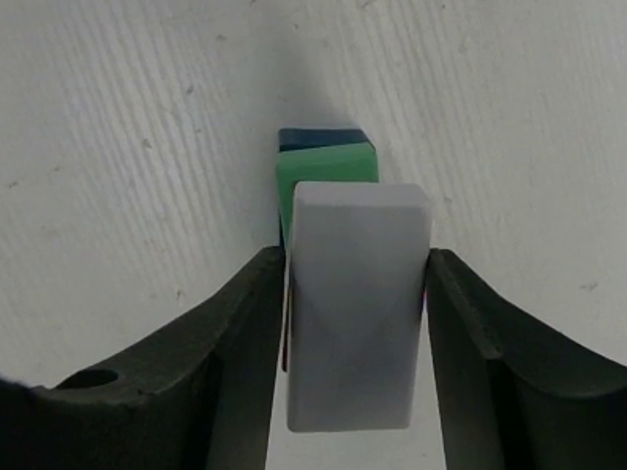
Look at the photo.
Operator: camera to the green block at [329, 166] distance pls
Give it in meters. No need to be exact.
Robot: The depth is 0.18 m.
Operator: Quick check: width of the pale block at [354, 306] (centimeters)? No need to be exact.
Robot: My estimate is 3 cm.
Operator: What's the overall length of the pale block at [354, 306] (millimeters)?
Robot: Somewhere around 58 mm.
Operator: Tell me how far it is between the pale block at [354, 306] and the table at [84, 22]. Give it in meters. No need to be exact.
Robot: It's about 0.13 m.
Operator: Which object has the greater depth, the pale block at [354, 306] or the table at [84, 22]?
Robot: The farther one is the table.
